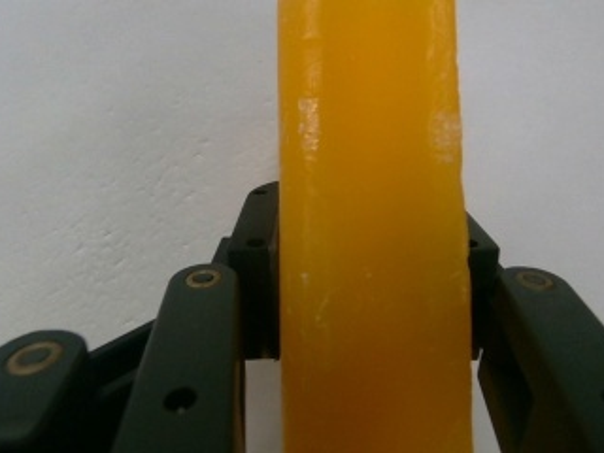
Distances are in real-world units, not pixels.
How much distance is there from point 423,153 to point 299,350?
4.2cm

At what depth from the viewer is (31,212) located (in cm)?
12.8

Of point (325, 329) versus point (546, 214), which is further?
point (546, 214)

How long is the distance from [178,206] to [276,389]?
0.06 m

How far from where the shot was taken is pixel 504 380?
73mm

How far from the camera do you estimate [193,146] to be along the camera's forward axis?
5.12 inches

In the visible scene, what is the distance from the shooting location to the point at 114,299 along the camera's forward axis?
0.12 meters

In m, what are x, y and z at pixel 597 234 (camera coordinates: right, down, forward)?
(0.098, 0.003, 0.130)

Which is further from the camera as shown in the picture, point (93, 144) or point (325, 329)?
point (93, 144)

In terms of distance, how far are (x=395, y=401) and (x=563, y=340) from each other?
2.9cm

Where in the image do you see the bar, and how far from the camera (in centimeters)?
(372,236), 7.3 centimeters

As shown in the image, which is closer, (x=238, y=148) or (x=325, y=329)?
(x=325, y=329)

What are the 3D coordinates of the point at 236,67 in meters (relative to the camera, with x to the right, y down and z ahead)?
(-0.021, -0.052, 0.133)

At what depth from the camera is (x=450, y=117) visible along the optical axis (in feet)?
0.25

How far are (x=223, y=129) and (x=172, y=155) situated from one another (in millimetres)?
18

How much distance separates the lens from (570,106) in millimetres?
134

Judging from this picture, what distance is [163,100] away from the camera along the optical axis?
0.431 ft

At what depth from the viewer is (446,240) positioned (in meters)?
0.07
